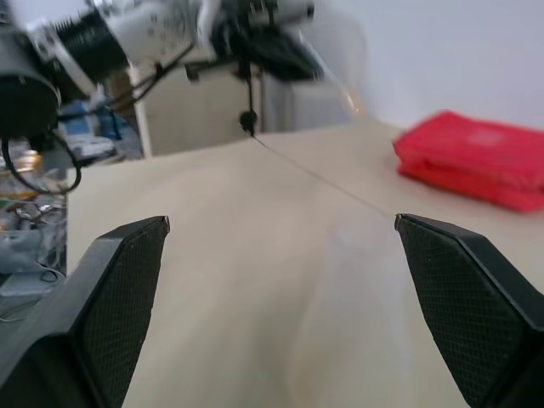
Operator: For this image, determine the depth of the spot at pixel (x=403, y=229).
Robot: approximately 9.7 centimeters
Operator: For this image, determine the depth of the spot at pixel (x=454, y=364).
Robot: approximately 7.3 centimeters
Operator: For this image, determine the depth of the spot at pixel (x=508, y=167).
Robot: approximately 46.1 centimeters
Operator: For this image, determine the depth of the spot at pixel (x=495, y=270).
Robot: approximately 6.5 centimeters
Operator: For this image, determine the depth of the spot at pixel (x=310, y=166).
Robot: approximately 63.2 centimeters
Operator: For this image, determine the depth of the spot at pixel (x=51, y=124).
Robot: approximately 29.4 centimeters
